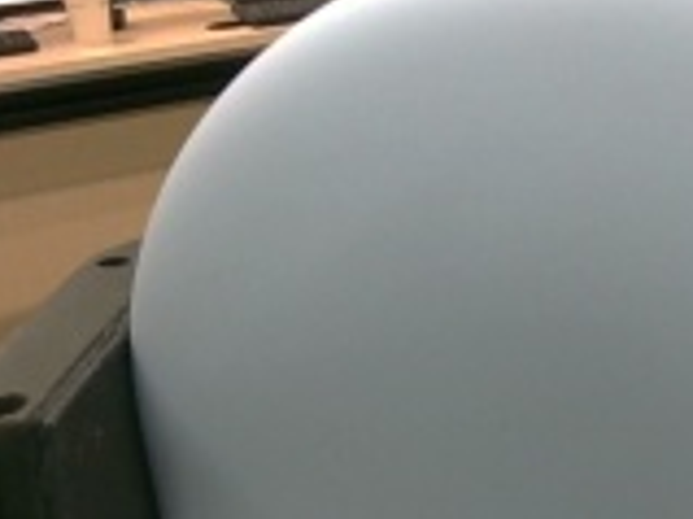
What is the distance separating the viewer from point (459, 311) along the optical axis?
67 mm

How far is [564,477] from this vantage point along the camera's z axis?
0.219 feet

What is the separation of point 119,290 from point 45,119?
0.904 meters

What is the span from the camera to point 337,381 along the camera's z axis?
70 mm

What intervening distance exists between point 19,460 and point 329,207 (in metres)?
0.029

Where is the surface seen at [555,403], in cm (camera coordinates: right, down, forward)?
(1.5, 1.0, 6.6)

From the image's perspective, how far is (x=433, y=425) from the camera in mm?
68

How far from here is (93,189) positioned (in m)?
1.543

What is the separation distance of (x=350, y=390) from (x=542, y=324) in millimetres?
15

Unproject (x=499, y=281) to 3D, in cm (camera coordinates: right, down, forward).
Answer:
(1.1, 0.2, 6.7)

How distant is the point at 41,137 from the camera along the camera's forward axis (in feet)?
4.873

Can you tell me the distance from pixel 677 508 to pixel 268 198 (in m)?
0.038

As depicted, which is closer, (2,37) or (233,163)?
(233,163)

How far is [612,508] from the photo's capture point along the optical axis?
0.218 ft

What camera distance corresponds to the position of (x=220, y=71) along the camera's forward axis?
103.2cm

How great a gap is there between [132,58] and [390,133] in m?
0.979

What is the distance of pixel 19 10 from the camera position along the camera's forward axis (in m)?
1.728

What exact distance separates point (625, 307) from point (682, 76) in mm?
17

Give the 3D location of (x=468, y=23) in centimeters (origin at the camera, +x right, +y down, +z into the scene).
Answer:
(0.9, -1.8, 6.9)

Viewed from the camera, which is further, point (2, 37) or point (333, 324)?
point (2, 37)
